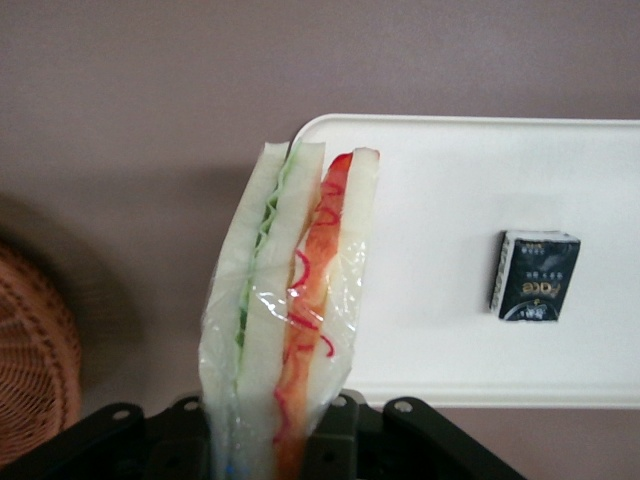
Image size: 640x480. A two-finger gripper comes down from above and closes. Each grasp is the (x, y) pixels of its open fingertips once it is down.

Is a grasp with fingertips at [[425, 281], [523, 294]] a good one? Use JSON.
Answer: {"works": false, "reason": "finger_hits_object"}

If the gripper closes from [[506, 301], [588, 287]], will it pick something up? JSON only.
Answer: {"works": false, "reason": "finger_hits_object"}

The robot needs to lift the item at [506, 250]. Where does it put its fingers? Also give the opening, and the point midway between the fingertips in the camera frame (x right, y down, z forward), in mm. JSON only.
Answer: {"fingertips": [[469, 300], [563, 315]], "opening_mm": 88, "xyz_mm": [173, 56, 344]}

